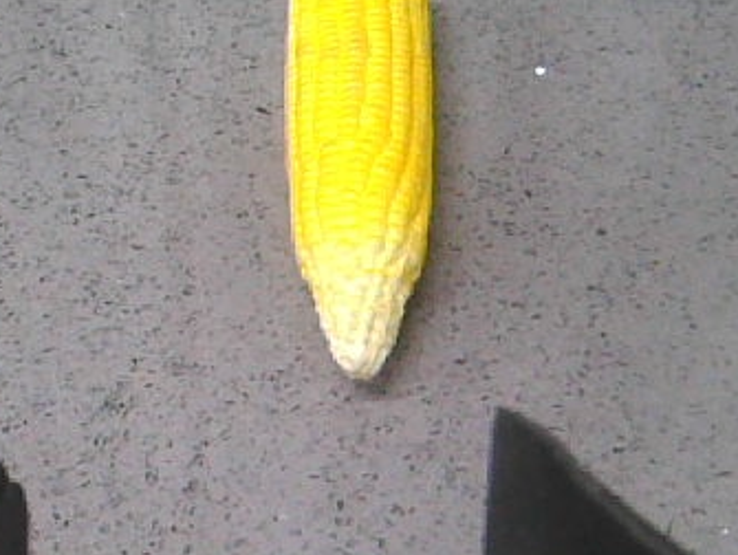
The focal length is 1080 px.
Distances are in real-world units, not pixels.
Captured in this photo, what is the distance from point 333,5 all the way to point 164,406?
0.480ft

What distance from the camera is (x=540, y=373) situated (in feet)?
1.09

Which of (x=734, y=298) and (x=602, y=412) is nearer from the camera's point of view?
(x=602, y=412)

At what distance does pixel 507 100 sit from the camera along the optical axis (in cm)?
40.7

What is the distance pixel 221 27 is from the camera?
1.392ft

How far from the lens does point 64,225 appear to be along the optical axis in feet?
1.16

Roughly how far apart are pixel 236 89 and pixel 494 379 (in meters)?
0.15

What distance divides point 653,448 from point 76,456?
0.532 ft

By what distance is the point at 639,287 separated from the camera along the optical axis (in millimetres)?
355

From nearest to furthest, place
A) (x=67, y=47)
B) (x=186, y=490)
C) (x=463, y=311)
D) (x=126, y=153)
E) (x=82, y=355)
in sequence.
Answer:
(x=186, y=490) < (x=82, y=355) < (x=463, y=311) < (x=126, y=153) < (x=67, y=47)

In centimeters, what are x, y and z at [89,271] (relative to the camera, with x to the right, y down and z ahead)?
(-9.0, -0.2, 34.3)

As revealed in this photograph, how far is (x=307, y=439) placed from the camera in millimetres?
312

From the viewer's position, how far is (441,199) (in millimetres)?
373

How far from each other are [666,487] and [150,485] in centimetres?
14.1

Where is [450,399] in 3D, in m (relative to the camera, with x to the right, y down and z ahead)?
(0.023, 0.036, 0.324)

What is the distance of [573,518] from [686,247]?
0.28 m

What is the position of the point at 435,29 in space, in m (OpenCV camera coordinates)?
(0.026, -0.098, 0.430)

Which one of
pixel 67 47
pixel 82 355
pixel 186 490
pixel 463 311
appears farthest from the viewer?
pixel 67 47

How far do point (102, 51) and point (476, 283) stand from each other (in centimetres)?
17.4

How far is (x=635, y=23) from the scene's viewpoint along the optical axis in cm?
43.9

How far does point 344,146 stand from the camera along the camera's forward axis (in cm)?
32.5

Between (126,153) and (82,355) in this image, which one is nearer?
(82,355)

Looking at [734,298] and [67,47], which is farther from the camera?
[67,47]
